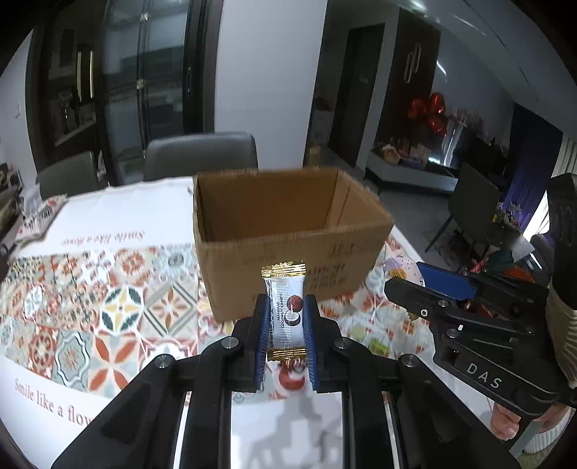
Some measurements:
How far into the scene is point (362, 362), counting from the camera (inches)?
Around 2.6 inches.
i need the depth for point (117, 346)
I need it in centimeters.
Around 22.3 centimeters.
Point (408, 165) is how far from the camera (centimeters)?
Around 204.7 centimeters.
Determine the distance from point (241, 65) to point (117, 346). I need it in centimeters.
Around 133.6 centimeters.
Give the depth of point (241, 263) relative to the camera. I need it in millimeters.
Around 210 millimeters.
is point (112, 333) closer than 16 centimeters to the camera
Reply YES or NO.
NO.
